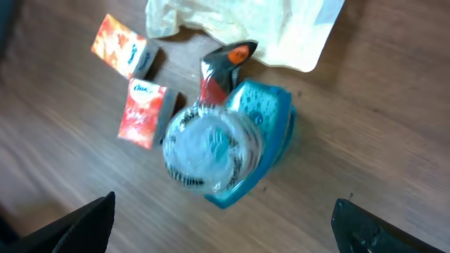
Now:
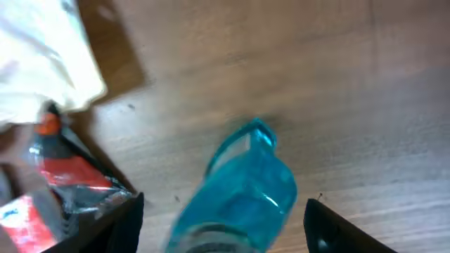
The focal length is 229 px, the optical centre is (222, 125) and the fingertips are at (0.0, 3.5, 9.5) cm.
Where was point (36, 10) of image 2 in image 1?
out of view
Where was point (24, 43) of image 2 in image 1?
out of view
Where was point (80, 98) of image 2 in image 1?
[274, 56]
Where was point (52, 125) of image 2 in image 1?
[241, 58]
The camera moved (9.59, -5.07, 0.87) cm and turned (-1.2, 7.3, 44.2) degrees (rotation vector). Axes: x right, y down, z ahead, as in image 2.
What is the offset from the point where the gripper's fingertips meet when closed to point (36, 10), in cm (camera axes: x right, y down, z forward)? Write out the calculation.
In image 1: out of view, so can't triangulate
Depth ≈ 19.4 cm
Right of the camera ≈ -16.0 cm
Down from the camera ≈ -9.9 cm
Offset = (right, down, depth) − fingertips = (-16.0, -9.9, 19.4) − (0.0, 3.5, 9.5) = (-16.0, -13.4, 9.9) cm
Would closing now pinch that exact spot? no
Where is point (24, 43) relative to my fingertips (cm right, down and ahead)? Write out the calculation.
In image 1: out of view, so can't triangulate
Depth ≈ 19.9 cm
Right of the camera ≈ -17.4 cm
Down from the camera ≈ -7.2 cm
Offset = (right, down, depth) − fingertips = (-17.4, -7.2, 19.9) − (0.0, 3.5, 9.5) = (-17.4, -10.7, 10.4) cm
Would closing now pinch that exact spot? no
